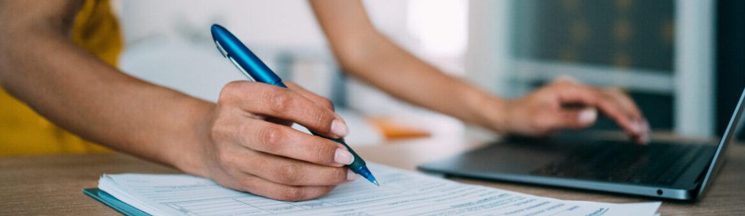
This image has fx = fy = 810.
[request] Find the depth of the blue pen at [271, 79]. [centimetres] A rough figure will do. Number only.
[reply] 48
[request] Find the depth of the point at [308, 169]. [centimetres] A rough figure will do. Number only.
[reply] 46
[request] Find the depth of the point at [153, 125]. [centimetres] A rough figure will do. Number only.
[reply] 53
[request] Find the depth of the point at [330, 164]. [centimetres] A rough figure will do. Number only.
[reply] 46
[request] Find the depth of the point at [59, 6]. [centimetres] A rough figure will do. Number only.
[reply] 60
